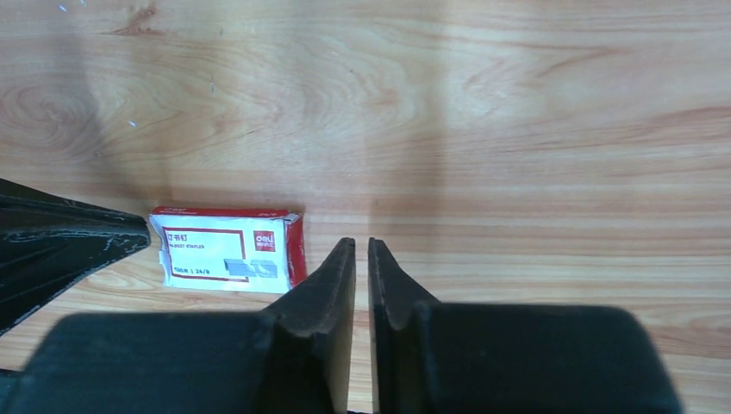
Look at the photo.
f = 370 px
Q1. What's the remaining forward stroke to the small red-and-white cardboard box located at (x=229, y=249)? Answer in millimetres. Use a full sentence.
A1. The along-axis distance from the fingertips to the small red-and-white cardboard box located at (x=229, y=249) works out to 12 millimetres.

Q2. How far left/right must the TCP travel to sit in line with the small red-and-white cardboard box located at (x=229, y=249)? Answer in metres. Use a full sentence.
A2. Taken left-right from the claw, the small red-and-white cardboard box located at (x=229, y=249) is located 0.056 metres left.

